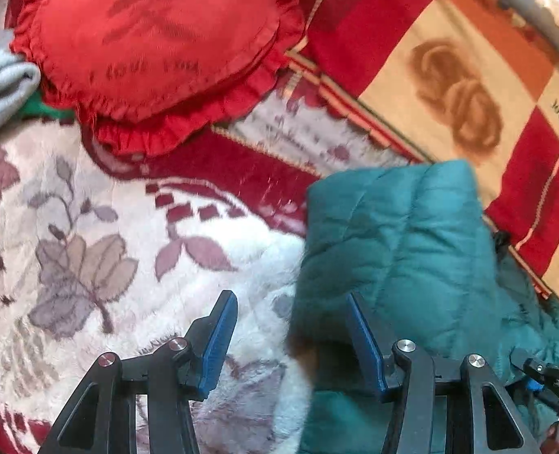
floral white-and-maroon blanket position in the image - x=90, y=257
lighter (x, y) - lighter not visible
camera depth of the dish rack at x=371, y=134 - not in frame
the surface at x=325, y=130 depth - 32.4cm
